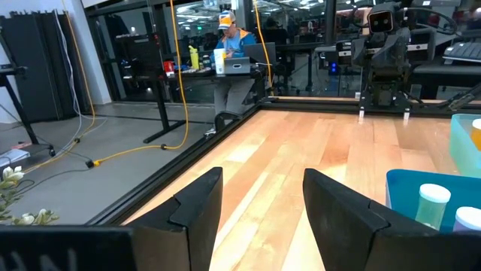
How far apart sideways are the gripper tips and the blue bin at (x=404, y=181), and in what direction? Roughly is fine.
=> 19 cm to the right.
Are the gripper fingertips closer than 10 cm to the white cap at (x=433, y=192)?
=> No.
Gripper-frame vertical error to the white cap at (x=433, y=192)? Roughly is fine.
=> 8 cm down.
